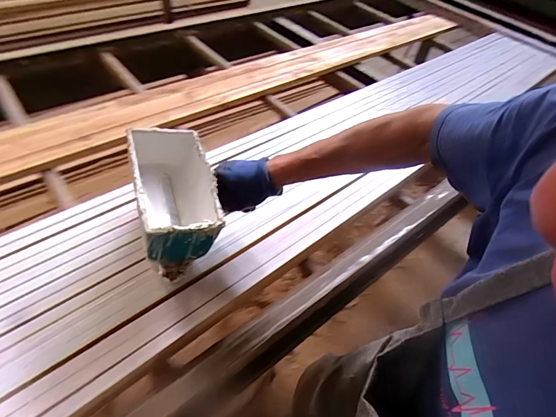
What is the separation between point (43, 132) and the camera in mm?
796

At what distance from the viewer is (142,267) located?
0.539m

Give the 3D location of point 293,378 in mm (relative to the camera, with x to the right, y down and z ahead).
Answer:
(57, 632, 1281)

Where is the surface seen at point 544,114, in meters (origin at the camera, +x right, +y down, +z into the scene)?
(0.205, -0.072, 0.266)

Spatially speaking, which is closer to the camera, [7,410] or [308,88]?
[7,410]

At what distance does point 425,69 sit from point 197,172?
102.4cm

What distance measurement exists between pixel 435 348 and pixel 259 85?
36.78 inches

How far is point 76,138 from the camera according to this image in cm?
79.4

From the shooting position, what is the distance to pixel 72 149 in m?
0.777

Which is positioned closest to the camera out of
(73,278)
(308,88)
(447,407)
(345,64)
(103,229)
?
(447,407)

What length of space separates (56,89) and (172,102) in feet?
1.603

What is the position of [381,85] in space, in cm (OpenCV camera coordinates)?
(31.5, -37.3, 105.3)

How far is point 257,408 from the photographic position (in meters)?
1.169

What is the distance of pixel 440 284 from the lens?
1661mm

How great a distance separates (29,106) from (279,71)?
80.3 centimetres

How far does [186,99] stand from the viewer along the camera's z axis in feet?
3.094

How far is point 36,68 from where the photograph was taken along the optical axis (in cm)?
106.2

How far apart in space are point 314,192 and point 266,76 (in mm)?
556

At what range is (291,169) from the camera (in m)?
0.497

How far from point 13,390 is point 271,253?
0.384 meters

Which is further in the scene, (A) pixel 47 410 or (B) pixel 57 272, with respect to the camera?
(B) pixel 57 272

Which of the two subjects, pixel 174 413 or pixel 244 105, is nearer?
pixel 174 413

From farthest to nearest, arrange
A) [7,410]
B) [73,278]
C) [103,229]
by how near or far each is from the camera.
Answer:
[103,229] → [73,278] → [7,410]
